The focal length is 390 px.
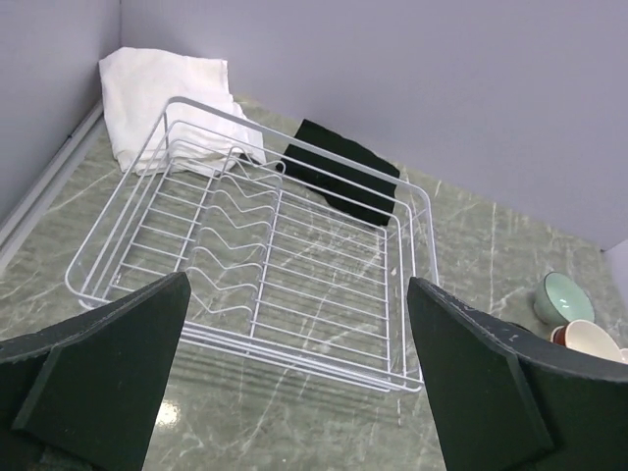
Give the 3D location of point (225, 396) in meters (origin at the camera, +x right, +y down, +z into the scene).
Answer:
(-0.100, 0.181, 0.436)

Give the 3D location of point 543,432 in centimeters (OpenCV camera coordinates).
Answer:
(3.8, 3.2, 6.3)

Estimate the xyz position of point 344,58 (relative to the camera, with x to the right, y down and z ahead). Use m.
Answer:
(0.056, -0.312, 0.665)

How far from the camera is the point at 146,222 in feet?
1.701

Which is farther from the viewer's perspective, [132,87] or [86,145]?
[132,87]

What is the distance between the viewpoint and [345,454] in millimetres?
451

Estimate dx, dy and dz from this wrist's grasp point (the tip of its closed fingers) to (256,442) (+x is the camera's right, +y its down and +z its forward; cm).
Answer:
(-5.6, 20.9, 27.4)

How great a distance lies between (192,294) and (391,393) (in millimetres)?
294

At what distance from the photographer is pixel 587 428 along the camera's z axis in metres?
0.055

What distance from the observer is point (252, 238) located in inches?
22.45

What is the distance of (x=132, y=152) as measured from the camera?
1.814ft

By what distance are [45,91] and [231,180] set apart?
266 millimetres

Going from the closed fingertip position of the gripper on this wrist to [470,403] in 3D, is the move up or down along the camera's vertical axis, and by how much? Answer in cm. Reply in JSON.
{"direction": "down", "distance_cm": 2.2}

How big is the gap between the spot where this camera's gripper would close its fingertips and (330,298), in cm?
42.1

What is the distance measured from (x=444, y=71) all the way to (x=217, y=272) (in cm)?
51.1

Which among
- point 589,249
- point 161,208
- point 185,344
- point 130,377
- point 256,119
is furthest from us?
point 589,249

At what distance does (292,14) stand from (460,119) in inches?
14.22

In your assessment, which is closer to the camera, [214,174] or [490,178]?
[214,174]

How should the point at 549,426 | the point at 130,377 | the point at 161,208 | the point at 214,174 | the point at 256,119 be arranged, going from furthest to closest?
the point at 256,119, the point at 214,174, the point at 161,208, the point at 130,377, the point at 549,426

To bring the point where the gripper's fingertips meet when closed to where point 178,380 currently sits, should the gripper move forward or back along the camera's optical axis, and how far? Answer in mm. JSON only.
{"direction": "forward", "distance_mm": 278}

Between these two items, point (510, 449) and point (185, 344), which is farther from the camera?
point (185, 344)

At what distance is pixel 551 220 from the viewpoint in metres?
0.909

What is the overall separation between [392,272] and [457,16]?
41.7 cm

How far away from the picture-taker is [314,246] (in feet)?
1.989

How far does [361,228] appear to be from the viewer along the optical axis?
667mm

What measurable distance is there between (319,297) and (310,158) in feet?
0.889

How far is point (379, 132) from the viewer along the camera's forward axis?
0.772 meters
